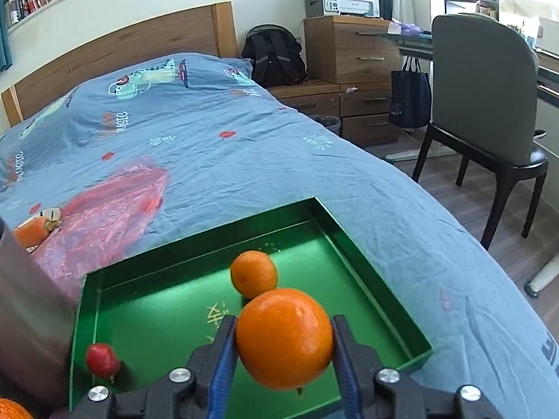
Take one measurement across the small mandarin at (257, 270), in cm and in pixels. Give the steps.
Physical size ≈ 4.3 cm
Opposite edges: (232, 283), (274, 263)
Size in pixels = √((274 - 232)² + (283 - 263)²) = 47 px
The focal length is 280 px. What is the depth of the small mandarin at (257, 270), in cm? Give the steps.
Depth = focal length × physical size / size in pixels = 280 × 4.3 / 47 = 25.6 cm
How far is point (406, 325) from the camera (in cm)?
20.5
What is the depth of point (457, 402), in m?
0.062
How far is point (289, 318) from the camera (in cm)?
9.8
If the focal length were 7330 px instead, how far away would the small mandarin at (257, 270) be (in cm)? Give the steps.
Depth = focal length × physical size / size in pixels = 7330 × 4.3 / 47 = 670.6 cm
